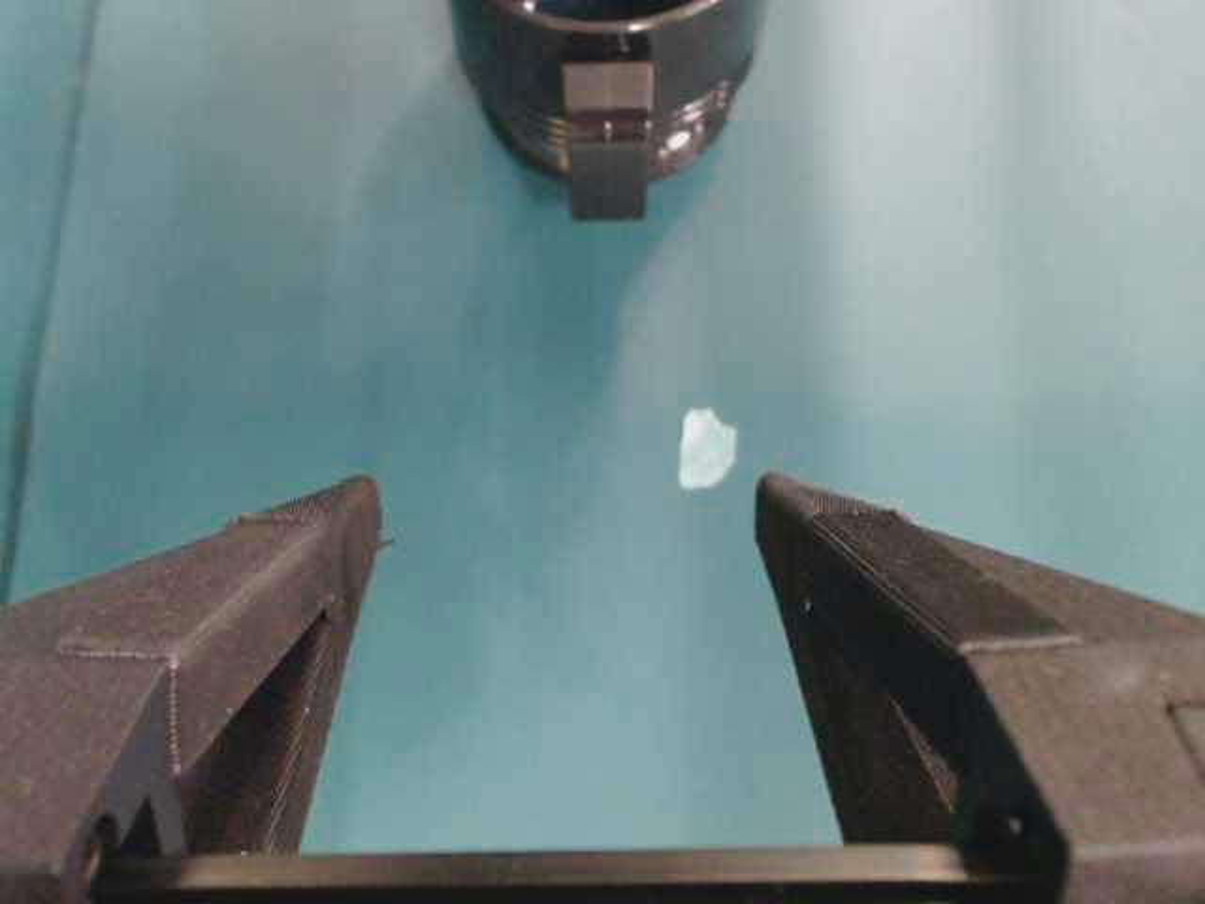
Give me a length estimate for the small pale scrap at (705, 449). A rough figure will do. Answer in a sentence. It's about 2 centimeters long.
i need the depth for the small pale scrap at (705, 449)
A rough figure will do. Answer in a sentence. The small pale scrap at (705, 449) sits about 27 centimeters away.
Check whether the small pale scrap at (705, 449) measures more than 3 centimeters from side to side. No
